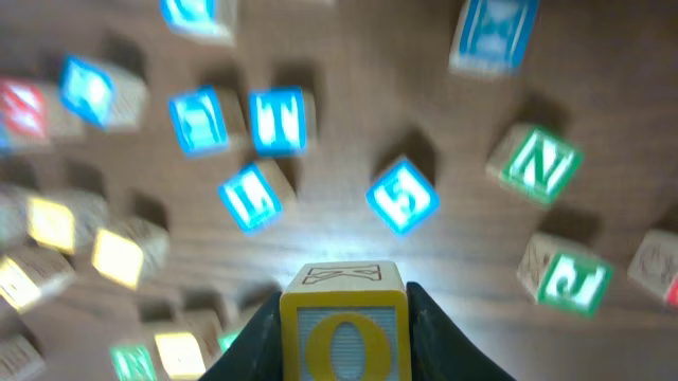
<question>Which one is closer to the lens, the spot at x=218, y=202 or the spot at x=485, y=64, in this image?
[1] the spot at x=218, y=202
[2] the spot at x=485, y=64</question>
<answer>2</answer>
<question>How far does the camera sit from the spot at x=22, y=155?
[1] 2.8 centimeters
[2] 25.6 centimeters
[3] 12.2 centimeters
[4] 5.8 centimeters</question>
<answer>2</answer>
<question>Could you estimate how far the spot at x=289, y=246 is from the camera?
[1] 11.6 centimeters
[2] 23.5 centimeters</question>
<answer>2</answer>
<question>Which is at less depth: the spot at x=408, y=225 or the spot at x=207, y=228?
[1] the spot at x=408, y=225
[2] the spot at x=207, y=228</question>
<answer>1</answer>
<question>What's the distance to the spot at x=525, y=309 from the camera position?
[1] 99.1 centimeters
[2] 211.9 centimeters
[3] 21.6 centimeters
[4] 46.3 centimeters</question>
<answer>3</answer>
